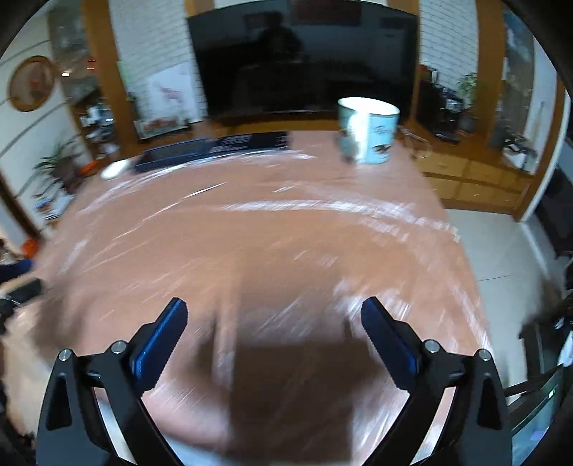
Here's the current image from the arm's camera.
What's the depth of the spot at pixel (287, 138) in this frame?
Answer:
~34.0 cm
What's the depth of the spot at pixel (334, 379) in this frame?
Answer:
~13.0 cm
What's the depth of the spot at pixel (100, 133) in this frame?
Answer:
~128.7 cm
